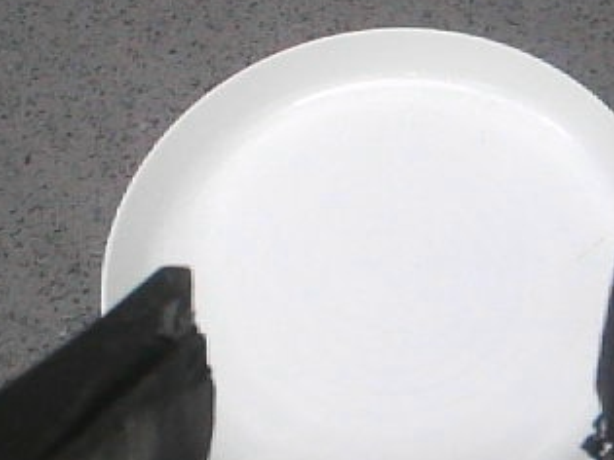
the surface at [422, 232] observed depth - 33.3 cm
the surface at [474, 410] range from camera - 29.7 cm
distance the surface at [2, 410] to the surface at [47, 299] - 26.3 cm
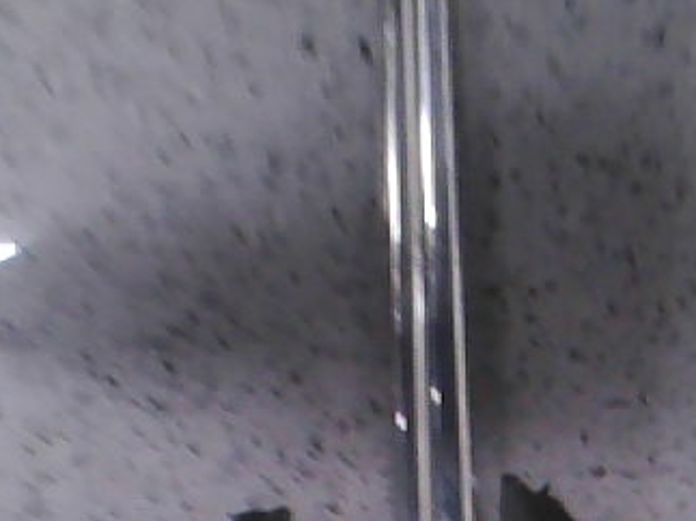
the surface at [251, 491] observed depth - 18.2 cm
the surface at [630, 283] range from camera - 18.6 cm
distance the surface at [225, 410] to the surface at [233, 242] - 2.9 cm
